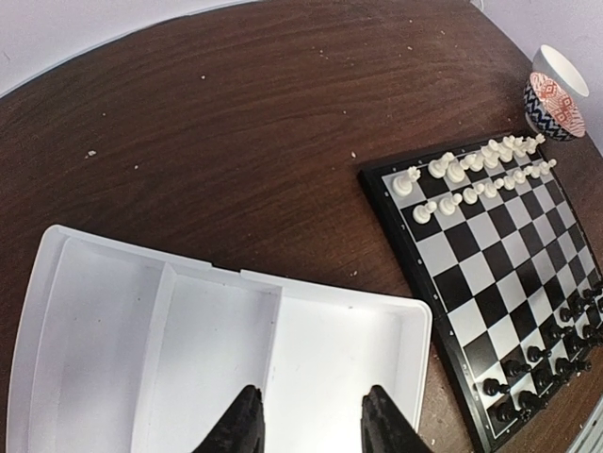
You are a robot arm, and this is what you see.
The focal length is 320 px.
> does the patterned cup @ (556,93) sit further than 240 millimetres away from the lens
yes
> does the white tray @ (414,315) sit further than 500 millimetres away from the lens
no
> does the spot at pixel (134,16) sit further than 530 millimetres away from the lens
no
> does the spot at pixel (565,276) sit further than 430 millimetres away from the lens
no
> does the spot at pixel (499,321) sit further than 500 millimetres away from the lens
no
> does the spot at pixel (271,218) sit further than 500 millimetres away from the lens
no
